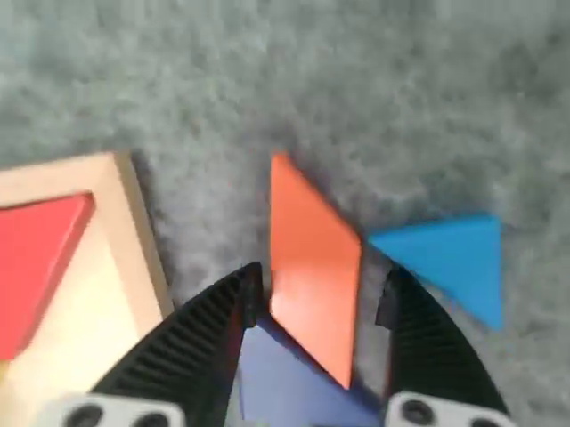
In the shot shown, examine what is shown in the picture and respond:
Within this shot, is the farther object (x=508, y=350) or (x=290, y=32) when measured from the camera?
(x=508, y=350)

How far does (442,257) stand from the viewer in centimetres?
11.0

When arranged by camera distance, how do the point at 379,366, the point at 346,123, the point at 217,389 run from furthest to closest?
the point at 379,366 → the point at 346,123 → the point at 217,389

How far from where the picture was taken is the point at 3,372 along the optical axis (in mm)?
142

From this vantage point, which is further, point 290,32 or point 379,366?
point 379,366

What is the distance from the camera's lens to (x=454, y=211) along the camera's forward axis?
113mm

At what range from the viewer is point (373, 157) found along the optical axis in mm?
111

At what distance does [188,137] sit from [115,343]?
0.247 feet

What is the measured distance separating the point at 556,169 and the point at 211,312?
0.098 metres

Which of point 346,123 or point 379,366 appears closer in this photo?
point 346,123

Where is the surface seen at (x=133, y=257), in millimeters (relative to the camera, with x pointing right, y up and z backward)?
(-48, -13, -120)

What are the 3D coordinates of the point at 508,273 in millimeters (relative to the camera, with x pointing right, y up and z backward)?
(63, -17, -117)

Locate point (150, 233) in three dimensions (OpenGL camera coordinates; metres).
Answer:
(-0.044, -0.006, -0.123)

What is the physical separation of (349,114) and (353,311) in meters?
0.056

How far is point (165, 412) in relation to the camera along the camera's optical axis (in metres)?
0.071

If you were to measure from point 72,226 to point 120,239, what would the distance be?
14 millimetres

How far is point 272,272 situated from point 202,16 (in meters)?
0.071

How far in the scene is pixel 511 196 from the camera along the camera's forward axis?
11.0 centimetres

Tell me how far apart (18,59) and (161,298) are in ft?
0.262

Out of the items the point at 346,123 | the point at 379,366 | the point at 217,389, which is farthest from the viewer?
the point at 379,366

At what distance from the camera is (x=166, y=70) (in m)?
0.110

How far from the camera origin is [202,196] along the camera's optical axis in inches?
4.69

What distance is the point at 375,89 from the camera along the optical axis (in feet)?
0.346
